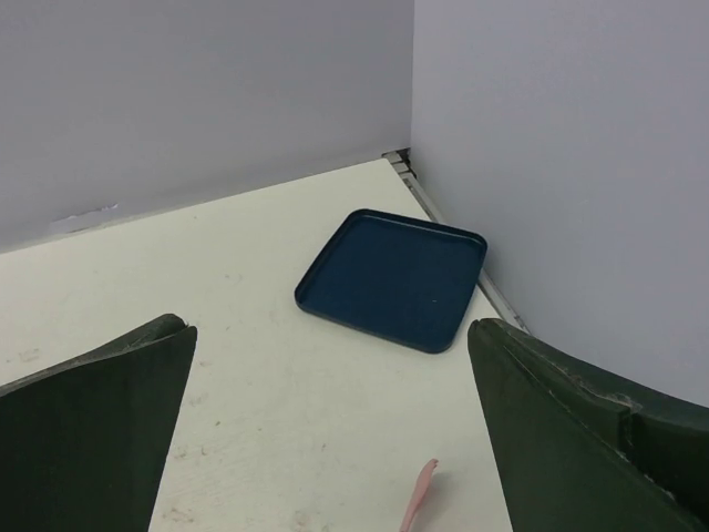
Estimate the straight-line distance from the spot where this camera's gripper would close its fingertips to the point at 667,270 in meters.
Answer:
0.312

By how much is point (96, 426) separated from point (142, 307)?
20.36 inches

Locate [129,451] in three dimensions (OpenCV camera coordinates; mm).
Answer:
(-50, 41, 105)

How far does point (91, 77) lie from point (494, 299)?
555mm

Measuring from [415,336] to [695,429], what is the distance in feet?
1.481

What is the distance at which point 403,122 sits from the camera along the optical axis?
0.760 meters

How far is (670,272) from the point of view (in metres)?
0.352

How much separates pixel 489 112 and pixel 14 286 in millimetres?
622

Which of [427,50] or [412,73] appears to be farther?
[412,73]

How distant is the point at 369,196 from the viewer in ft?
2.258

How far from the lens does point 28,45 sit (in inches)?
20.95

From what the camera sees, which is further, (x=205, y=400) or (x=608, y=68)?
(x=205, y=400)

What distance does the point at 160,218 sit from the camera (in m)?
0.685

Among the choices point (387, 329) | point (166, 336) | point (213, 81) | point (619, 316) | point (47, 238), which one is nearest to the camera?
point (166, 336)

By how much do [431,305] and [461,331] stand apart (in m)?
0.046

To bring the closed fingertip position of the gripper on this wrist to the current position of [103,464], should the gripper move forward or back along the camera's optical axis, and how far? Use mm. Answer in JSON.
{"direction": "back", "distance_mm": 55}

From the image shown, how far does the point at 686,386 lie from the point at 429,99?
472 millimetres

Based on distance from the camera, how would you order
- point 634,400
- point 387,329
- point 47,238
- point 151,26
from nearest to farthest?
point 634,400 < point 387,329 < point 151,26 < point 47,238

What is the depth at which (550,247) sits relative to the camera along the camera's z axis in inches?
19.12

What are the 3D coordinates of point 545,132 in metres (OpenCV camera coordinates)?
(0.175, -0.123, 0.446)

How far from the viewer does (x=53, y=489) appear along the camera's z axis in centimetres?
7.7

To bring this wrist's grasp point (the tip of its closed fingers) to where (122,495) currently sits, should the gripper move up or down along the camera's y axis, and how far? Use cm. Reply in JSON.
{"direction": "down", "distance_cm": 3.2}

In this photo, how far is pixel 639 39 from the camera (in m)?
0.324

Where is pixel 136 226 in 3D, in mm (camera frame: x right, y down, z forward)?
(-311, -56, 675)

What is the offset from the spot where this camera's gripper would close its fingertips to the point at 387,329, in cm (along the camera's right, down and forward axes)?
(4.3, 5.0, 36.9)

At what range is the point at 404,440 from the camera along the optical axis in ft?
1.419
